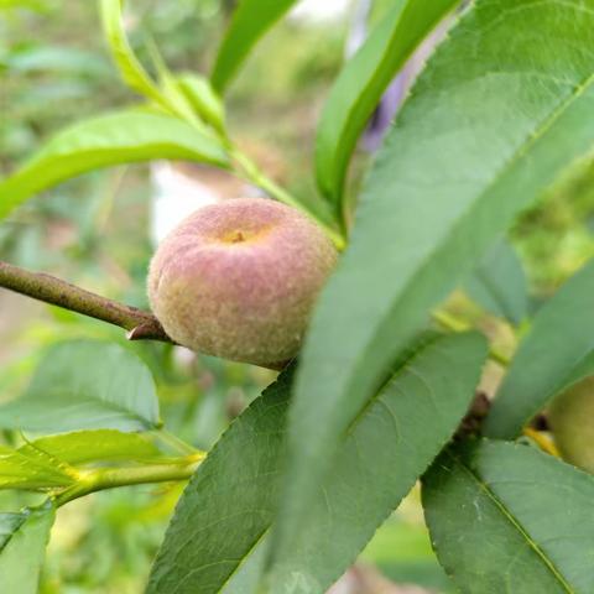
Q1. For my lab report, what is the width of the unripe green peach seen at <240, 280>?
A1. roughly 4.0 centimeters

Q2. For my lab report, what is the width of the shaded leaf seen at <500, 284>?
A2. roughly 2.6 centimeters

